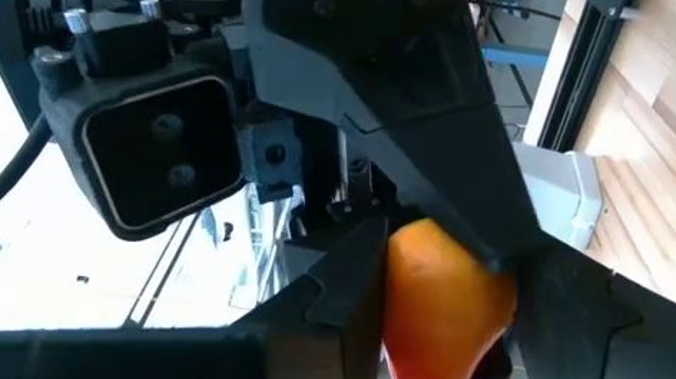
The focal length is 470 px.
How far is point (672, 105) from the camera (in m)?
0.43
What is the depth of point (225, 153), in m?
0.15
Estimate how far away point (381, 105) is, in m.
0.10
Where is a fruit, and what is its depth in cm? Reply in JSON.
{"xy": [448, 301], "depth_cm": 8.5}
